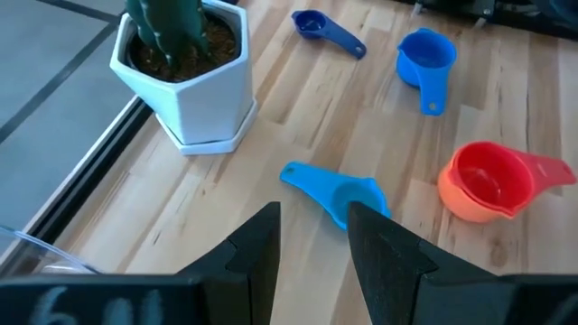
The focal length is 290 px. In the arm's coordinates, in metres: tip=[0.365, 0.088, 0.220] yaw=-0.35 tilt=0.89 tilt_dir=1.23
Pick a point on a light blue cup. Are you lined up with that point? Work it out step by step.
Light blue cup: at (428, 53)
Spot straight below the gripper: (305, 295)
Gap right in the picture ≈ 0.188 m
Gap up in the picture ≈ 0.320 m
Picture right, in the arm's axes = (cos(yaw), sin(yaw)) = (cos(-0.35), sin(-0.35)) = (0.939, -0.343)
Picture up, in the arm's axes = (-sin(yaw), cos(yaw)) = (0.343, 0.939)
Move = gap right × picture right + gap up × picture up = 0.188 × (0.939, -0.343) + 0.320 × (0.343, 0.939) = (0.286, 0.236) m
Goal = tip + move = (0.365, 0.088) + (0.286, 0.236) = (0.651, 0.324) m
Distance to move = √(0.286² + 0.236²) = 0.371 m
Lined up (within 0.02 m)? 0.371 ≥ 0.02, so no
